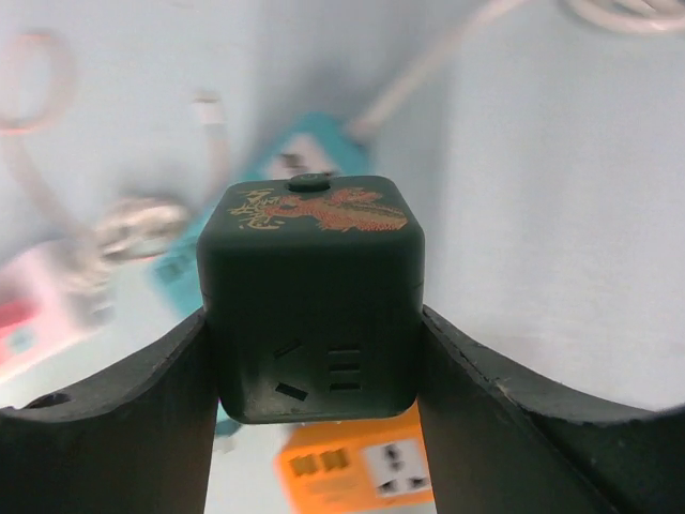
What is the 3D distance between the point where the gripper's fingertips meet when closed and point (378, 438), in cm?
16.0

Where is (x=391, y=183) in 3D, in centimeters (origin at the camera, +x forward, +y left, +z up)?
(13.8, -1.4, 2.2)

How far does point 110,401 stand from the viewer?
0.230ft

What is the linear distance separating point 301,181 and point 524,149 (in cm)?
17.5

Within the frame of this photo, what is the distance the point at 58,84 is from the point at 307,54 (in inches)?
7.89

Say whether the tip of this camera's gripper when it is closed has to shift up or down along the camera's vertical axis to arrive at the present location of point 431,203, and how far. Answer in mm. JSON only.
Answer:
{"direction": "up", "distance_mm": 49}

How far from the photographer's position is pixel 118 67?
0.32 metres

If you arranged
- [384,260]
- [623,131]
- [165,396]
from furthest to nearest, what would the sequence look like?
[623,131]
[384,260]
[165,396]

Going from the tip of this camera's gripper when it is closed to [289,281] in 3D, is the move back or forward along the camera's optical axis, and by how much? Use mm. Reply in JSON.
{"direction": "back", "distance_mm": 44}

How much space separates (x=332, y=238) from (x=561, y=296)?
210 mm

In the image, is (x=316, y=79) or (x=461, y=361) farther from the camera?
(x=316, y=79)

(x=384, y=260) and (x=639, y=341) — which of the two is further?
(x=639, y=341)

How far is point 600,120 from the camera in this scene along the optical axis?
250 millimetres

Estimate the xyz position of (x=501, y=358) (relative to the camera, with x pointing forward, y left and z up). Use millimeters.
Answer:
(99, -33, -21)

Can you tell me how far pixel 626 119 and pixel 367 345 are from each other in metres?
0.22

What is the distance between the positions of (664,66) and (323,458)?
28.8 cm

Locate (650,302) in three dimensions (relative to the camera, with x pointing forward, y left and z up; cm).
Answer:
(25.7, -16.7, -2.5)

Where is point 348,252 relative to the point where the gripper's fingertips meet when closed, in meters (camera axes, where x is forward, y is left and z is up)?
(-0.046, -0.009, 0.019)

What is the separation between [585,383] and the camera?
272 mm

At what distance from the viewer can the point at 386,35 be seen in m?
0.27

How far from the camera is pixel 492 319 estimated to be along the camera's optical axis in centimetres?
28.0

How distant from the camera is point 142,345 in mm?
348

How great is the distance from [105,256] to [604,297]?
0.32 meters

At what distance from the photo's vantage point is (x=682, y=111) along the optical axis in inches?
9.47

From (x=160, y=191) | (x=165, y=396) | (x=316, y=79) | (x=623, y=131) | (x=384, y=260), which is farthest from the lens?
(x=160, y=191)

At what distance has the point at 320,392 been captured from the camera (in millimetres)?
116
